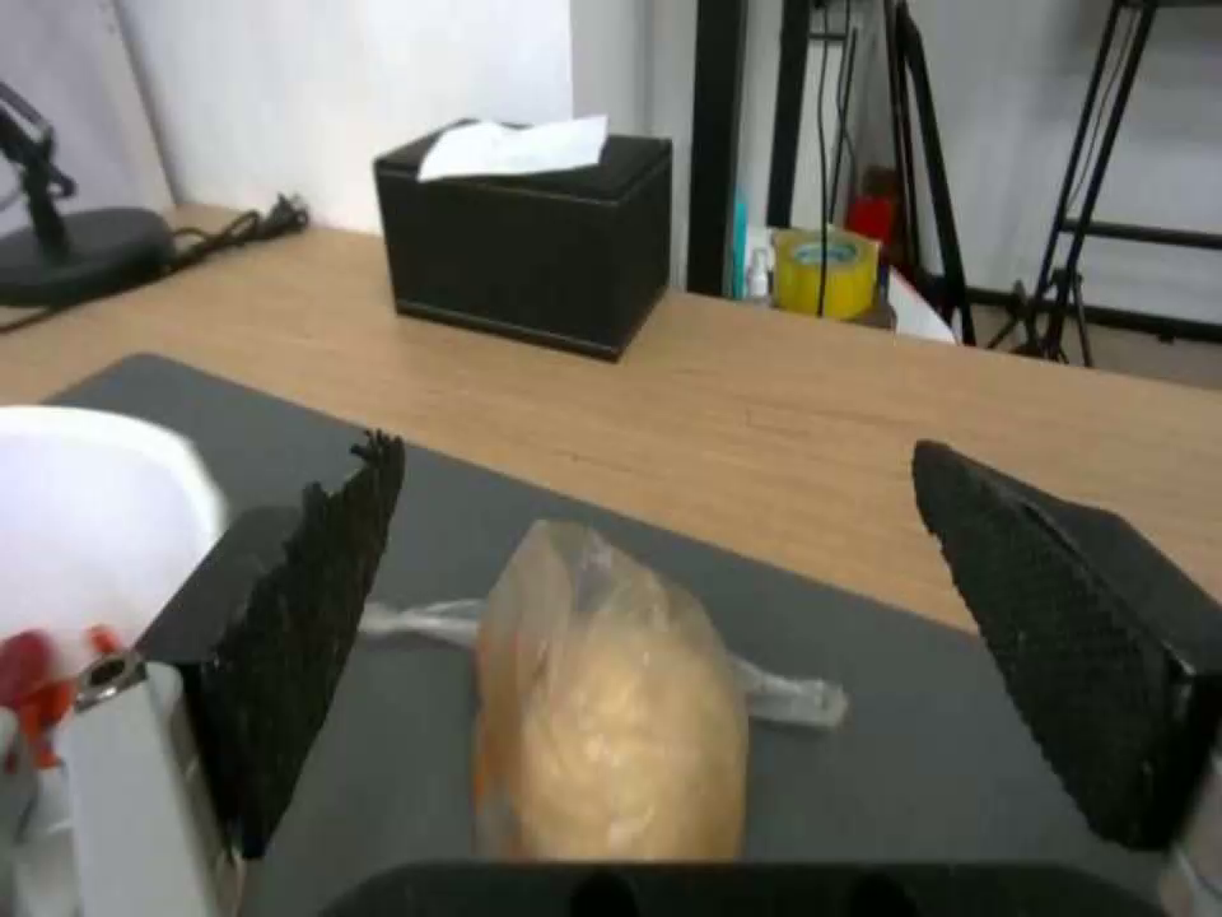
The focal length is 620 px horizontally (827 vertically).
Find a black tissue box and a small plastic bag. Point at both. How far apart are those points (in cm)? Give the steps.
Black tissue box: at (554, 259), depth ≈ 41.4 cm
Small plastic bag: at (612, 689), depth ≈ 18.7 cm
Offset in the image plane ≈ 15.9 cm
Depth offset = 41.4 − 18.7 = 22.7 cm
Total distance = √(offset in the image plane² + depth offset²) = √(15.9² + 22.7²) = 27.7 cm
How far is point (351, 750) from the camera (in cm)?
23.0
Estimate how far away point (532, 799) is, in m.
0.177
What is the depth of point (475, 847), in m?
0.203
